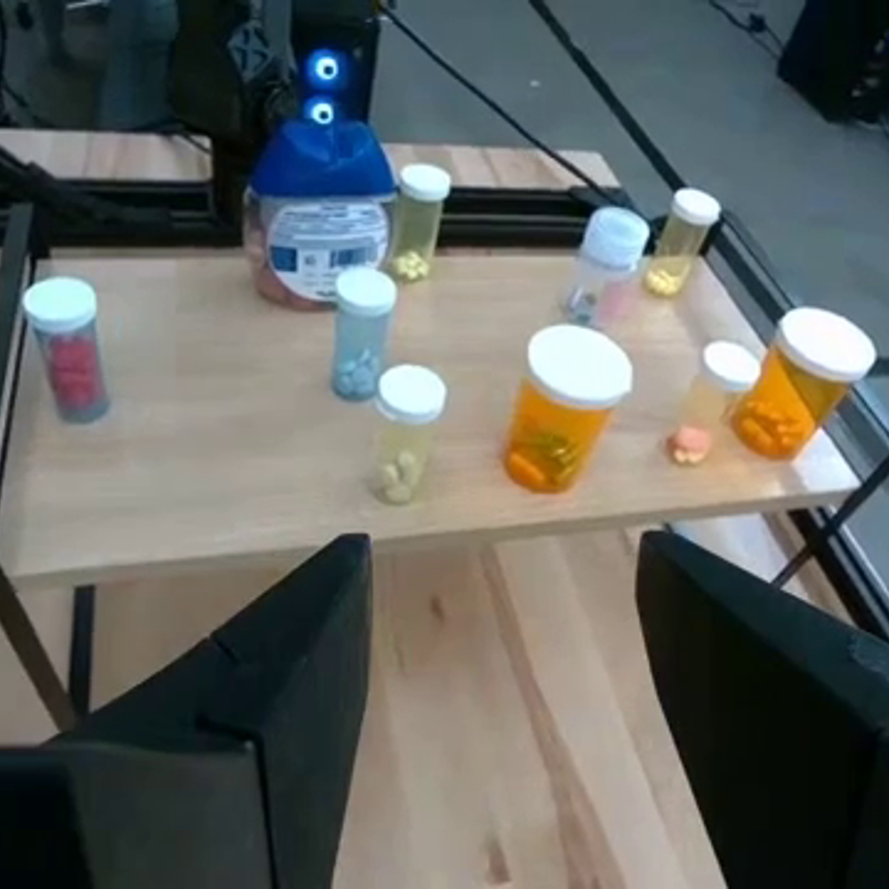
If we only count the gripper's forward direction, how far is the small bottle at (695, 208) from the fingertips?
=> around 368 millimeters
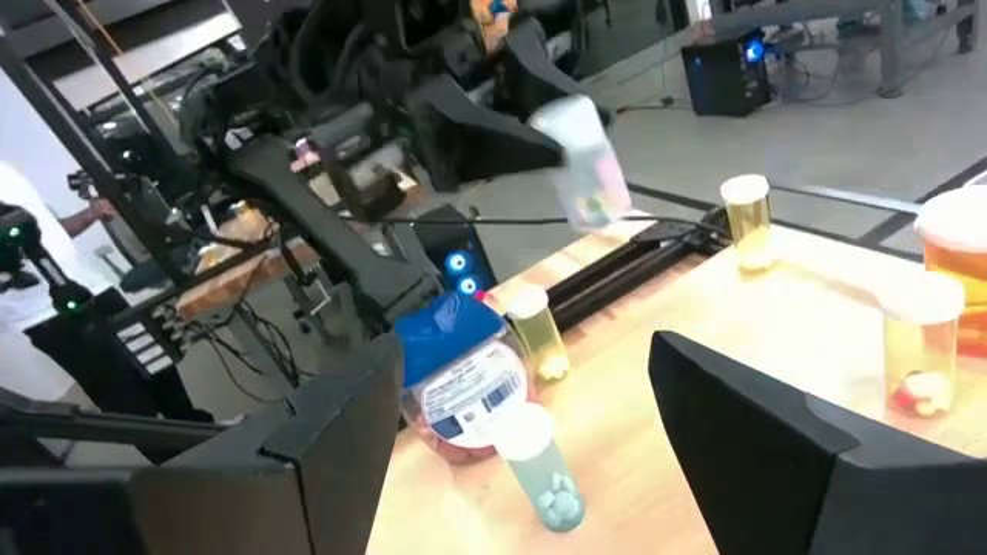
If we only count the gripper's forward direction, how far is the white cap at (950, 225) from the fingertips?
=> around 106 millimeters
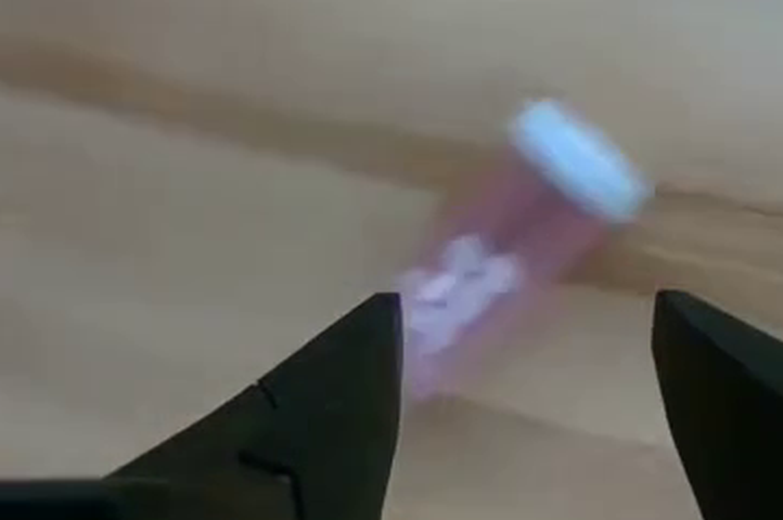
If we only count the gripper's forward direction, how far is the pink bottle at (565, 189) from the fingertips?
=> around 32 millimeters
